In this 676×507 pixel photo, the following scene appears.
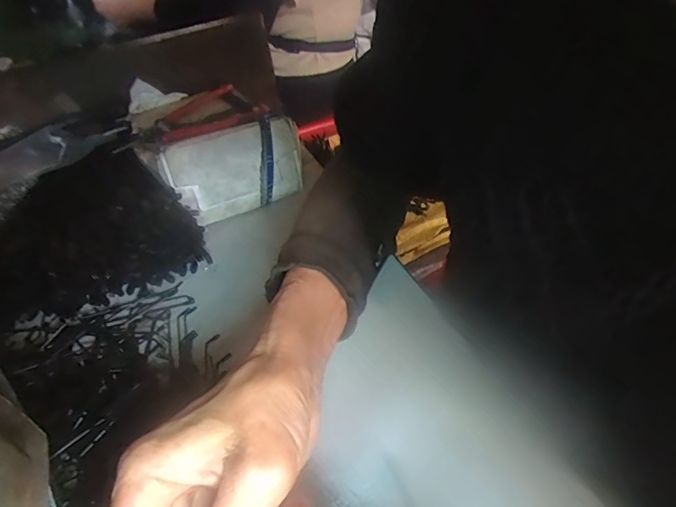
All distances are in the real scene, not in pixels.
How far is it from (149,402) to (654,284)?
27.6 cm

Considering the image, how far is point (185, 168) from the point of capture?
394 millimetres

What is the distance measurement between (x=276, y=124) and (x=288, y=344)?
25.6 cm

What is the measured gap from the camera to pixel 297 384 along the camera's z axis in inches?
8.20

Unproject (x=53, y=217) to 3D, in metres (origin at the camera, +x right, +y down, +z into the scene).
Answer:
(-0.222, -0.028, 0.372)

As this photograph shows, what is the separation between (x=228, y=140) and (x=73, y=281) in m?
0.16

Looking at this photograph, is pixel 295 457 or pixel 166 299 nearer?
pixel 295 457

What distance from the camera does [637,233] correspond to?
0.15 metres

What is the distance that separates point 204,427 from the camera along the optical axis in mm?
192

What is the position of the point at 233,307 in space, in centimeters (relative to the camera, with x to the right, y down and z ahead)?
(-8.0, 4.1, 36.5)

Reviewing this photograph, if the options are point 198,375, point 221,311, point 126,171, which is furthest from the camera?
point 126,171

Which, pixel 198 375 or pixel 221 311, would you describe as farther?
pixel 221 311

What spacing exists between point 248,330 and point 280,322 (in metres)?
0.12

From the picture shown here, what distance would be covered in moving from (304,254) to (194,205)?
176 mm

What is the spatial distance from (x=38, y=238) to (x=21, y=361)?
0.09 meters

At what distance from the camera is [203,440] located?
191mm

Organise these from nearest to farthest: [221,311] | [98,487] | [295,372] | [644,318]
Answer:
[644,318]
[295,372]
[98,487]
[221,311]

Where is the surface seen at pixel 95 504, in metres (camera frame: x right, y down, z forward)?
(-0.138, 0.143, 0.271)

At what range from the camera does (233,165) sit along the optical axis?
415 millimetres

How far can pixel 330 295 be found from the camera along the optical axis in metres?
0.27

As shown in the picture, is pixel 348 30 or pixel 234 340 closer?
pixel 234 340

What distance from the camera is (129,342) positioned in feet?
1.12

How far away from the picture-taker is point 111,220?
0.35 m
